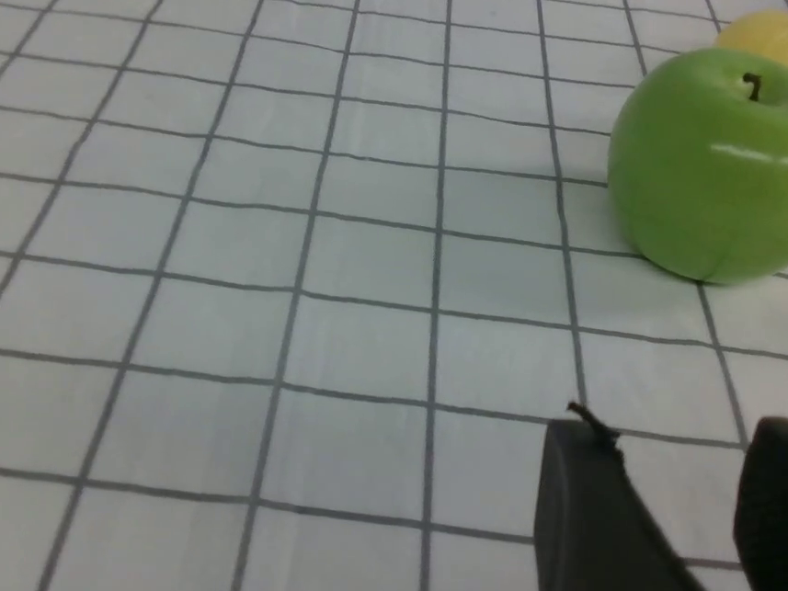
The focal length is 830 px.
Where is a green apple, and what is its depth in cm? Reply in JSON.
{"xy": [734, 144], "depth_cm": 25.8}
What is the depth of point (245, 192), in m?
0.314
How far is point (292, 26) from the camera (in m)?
0.399
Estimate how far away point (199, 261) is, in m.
0.287
